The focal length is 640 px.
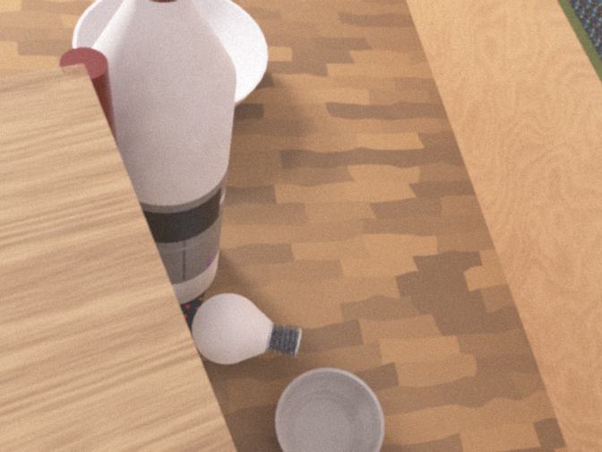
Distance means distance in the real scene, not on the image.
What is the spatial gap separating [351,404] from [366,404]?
15 mm

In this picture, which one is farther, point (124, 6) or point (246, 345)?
point (246, 345)

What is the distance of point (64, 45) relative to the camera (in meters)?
0.70

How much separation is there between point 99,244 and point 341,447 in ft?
1.07

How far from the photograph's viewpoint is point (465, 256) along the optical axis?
2.083ft

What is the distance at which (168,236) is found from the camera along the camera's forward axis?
0.46 meters

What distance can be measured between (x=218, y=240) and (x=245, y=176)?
135 millimetres

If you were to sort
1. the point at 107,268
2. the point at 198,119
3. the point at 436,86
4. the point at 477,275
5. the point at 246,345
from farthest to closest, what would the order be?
the point at 436,86 > the point at 477,275 > the point at 246,345 > the point at 198,119 > the point at 107,268

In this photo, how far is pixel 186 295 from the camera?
1.803 ft

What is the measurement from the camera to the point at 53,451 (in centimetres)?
21.5

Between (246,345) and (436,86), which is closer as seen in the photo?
(246,345)

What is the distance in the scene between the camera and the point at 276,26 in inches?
30.35

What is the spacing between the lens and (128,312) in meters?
0.24

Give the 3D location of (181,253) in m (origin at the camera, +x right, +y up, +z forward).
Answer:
(-0.090, -0.021, 0.485)

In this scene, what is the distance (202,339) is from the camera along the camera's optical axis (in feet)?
1.65

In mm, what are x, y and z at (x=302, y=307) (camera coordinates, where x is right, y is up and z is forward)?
(1, -73, 576)

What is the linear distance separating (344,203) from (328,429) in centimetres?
22.9
